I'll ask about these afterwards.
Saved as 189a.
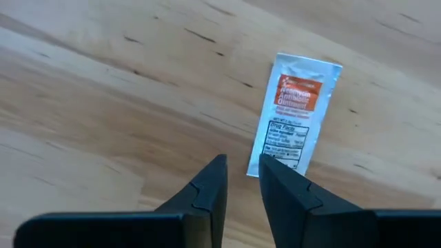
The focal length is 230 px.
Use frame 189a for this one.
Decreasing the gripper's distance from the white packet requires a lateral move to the right.
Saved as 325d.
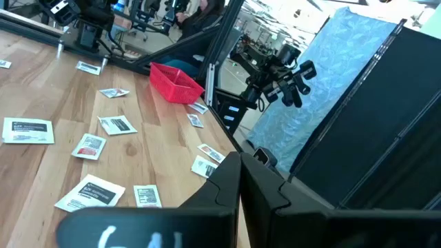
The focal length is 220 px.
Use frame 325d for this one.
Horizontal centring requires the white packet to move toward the right.
